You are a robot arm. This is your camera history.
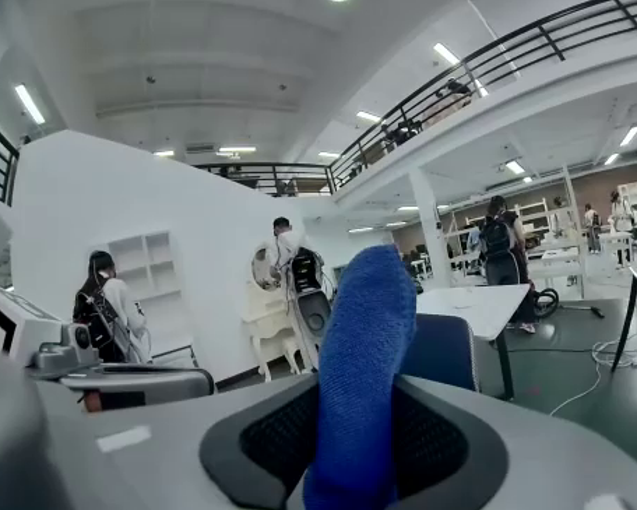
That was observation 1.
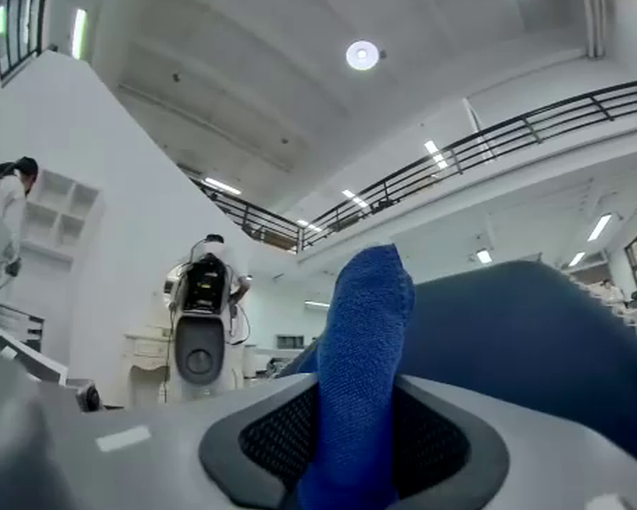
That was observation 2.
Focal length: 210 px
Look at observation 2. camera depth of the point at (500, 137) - 2.24 meters
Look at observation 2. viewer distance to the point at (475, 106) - 2.74 meters
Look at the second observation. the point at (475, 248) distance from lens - 3.60 meters
